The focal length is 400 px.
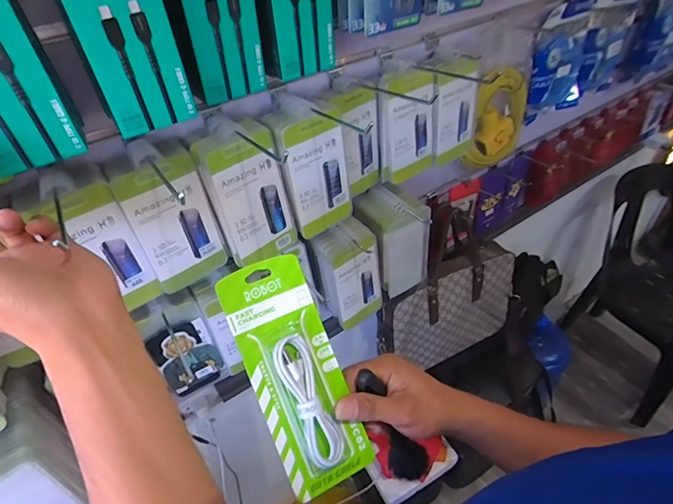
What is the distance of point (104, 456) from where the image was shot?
258mm

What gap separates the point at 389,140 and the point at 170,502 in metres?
0.517

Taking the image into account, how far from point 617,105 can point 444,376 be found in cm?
87.8

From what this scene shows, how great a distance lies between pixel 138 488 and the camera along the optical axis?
10.18 inches

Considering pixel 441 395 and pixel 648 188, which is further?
pixel 648 188

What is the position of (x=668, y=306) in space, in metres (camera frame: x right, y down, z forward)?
(1.108, 0.183, 1.346)

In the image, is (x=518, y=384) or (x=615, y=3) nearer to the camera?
(x=615, y=3)

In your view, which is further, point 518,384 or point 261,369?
point 518,384

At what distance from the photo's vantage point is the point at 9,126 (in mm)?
303

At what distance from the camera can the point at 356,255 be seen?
0.628 metres

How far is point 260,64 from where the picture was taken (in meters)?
0.413

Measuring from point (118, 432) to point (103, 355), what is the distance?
5.1 centimetres

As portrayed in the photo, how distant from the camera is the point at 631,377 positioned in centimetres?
153.9

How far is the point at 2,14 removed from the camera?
10.46 inches

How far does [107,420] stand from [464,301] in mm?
796

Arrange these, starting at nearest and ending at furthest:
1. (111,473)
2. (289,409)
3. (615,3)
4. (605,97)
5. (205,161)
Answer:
1. (111,473)
2. (289,409)
3. (205,161)
4. (615,3)
5. (605,97)

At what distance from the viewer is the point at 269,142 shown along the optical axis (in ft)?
1.563

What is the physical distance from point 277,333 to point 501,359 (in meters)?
0.916

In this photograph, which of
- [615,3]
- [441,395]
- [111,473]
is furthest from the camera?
[615,3]

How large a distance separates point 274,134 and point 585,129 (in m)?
0.893

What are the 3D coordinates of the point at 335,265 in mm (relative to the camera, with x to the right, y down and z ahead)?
(-2, 20, 601)

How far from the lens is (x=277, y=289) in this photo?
36.2cm

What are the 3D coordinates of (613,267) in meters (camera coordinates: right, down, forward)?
(0.957, 0.054, 1.389)
